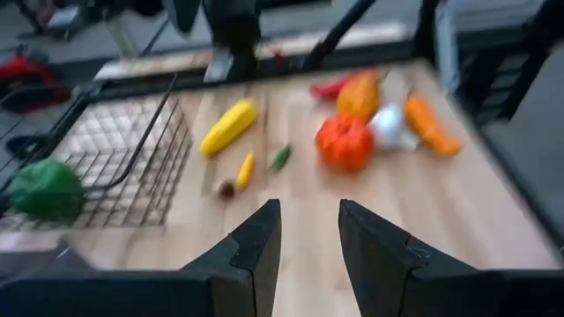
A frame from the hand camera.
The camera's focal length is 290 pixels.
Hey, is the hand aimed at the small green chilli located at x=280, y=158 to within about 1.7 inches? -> No
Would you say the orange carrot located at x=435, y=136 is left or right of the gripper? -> right
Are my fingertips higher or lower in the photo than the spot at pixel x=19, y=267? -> Higher
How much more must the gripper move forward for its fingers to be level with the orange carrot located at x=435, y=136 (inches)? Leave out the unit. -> 11.0
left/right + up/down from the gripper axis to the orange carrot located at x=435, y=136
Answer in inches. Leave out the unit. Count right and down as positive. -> 7.7, 1.8
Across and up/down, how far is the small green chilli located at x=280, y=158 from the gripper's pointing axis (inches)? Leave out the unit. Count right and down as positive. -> -0.7, 3.4
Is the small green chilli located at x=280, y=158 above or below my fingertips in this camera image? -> Above
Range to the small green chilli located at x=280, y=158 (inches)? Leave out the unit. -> 16.7
